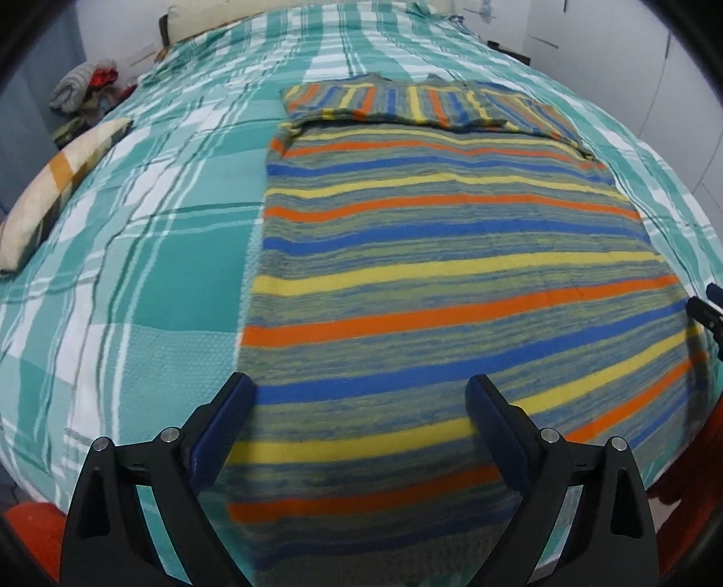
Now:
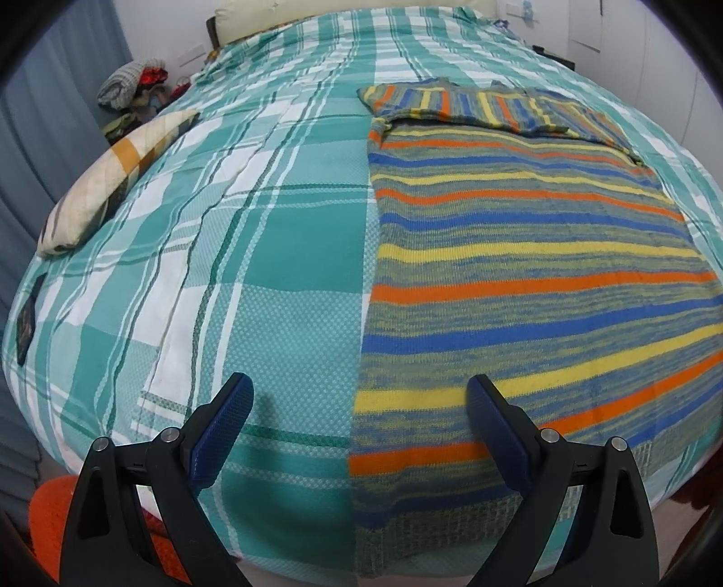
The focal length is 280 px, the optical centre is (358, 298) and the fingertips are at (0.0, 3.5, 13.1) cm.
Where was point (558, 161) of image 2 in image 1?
[489, 158]
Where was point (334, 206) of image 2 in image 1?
[221, 230]
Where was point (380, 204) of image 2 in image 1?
[265, 225]
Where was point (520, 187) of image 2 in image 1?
[434, 192]
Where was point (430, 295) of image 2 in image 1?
[303, 335]
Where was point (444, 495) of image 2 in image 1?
[332, 544]
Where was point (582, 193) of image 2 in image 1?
[513, 194]
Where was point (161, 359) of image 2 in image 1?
[77, 397]
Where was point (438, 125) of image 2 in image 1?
[353, 125]
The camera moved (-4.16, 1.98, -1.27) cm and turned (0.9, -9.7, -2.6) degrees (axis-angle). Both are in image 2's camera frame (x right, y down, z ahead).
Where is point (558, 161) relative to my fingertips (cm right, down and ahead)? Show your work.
Match in image 1: (489, 158)
Lens distortion: too large to triangulate
Depth by eye ≈ 19.4 cm
Right of the camera ≈ 19.2 cm
Down from the camera ≈ -13.2 cm
From the fingertips = (right, down, depth) − fingertips = (19.2, -13.2, 19.4) − (0.0, 3.5, 13.1) = (19.2, -16.7, 6.3) cm
Between the fingers? no
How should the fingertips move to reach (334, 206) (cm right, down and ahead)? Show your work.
Match in image 1: (221, 230)
Lens distortion: too large to triangulate
Depth by eye ≈ 19.1 cm
Right of the camera ≈ -1.7 cm
Down from the camera ≈ -6.6 cm
From the fingertips = (right, down, depth) − fingertips = (-1.7, -6.6, 19.1) − (0.0, 3.5, 13.1) = (-1.7, -10.1, 6.0) cm
Between the fingers? no
